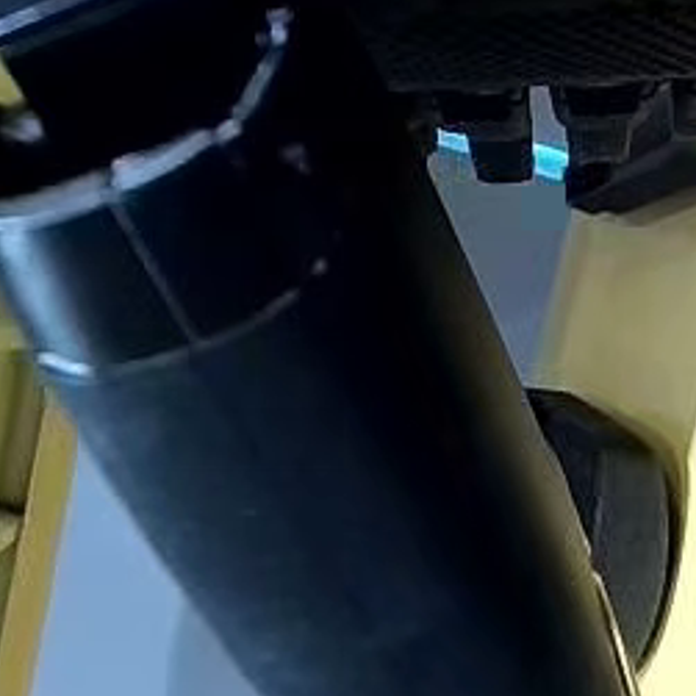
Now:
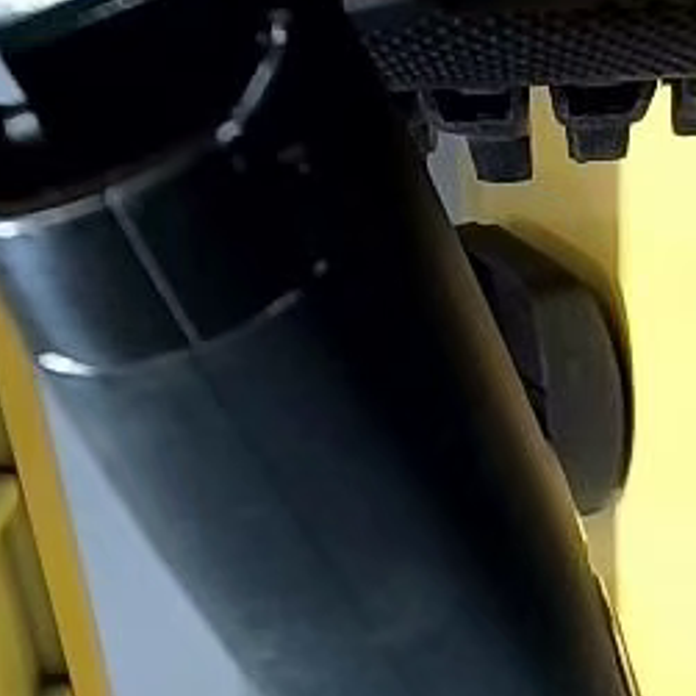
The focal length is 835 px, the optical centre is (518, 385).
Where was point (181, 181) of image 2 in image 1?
on the gripper
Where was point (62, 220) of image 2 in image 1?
on the gripper
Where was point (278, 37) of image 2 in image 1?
on the gripper
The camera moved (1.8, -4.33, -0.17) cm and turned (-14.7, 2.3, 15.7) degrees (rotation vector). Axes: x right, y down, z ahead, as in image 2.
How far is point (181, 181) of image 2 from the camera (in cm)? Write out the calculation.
In image 1: it moves with the camera, so can't triangulate
Estimated depth ≈ 5.4 cm
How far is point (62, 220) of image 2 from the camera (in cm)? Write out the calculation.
In image 1: it moves with the camera, so can't triangulate
Estimated depth ≈ 5.3 cm
